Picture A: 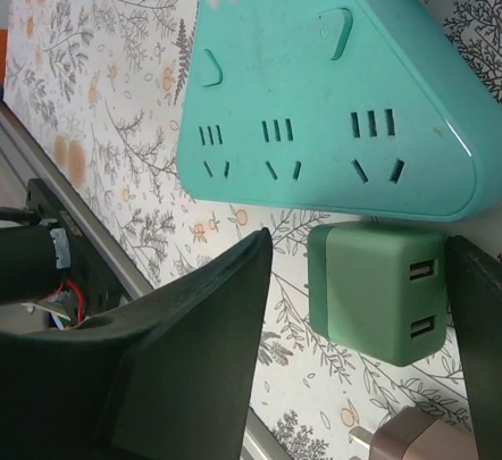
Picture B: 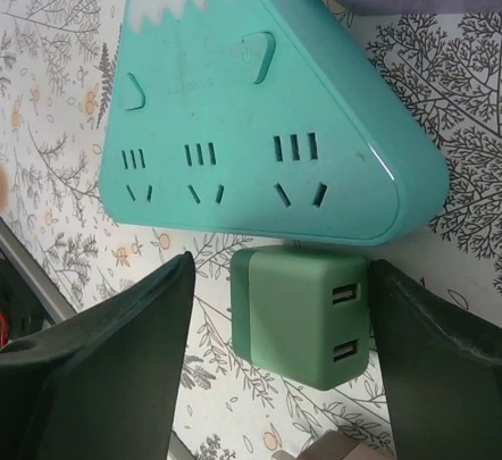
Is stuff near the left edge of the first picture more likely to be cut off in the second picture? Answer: Yes
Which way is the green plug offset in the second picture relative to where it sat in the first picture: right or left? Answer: Left
